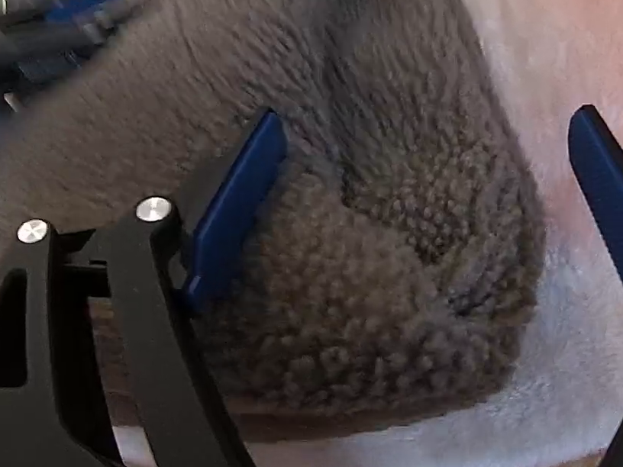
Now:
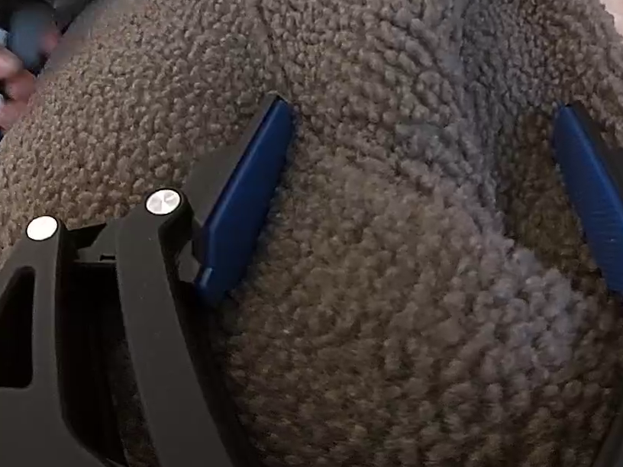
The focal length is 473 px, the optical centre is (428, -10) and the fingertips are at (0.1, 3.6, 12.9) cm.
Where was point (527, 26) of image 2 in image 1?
[391, 36]
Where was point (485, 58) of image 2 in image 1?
[354, 67]
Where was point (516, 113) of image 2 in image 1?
[376, 116]
